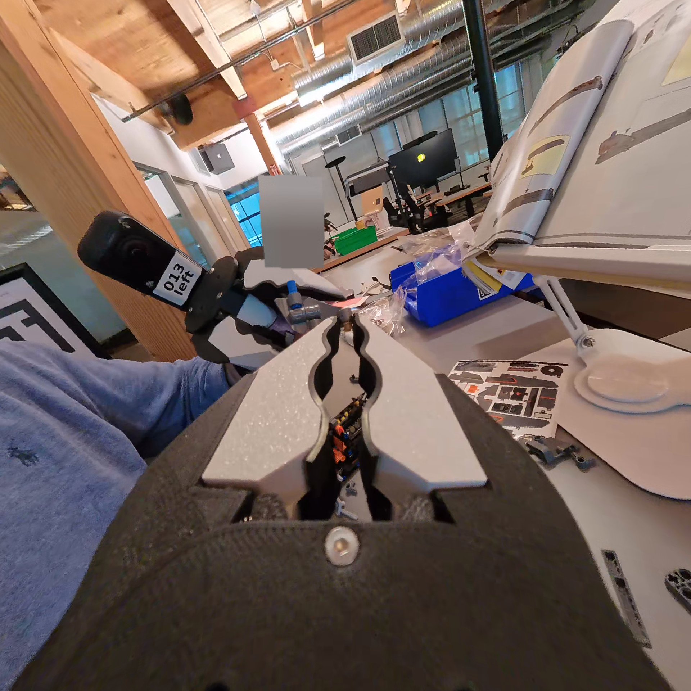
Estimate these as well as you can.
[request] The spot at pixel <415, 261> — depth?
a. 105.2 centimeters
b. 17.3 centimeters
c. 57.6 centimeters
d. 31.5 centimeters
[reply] c
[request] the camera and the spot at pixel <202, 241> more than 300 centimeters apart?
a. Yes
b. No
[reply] a
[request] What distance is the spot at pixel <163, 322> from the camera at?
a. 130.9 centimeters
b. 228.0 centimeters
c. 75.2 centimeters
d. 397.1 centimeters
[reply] c
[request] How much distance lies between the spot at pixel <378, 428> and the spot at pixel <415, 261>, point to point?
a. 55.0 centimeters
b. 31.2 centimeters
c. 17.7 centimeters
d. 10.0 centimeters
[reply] a
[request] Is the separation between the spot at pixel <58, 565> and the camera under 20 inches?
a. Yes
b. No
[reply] a
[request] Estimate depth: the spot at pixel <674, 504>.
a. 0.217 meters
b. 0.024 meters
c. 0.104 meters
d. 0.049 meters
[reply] a
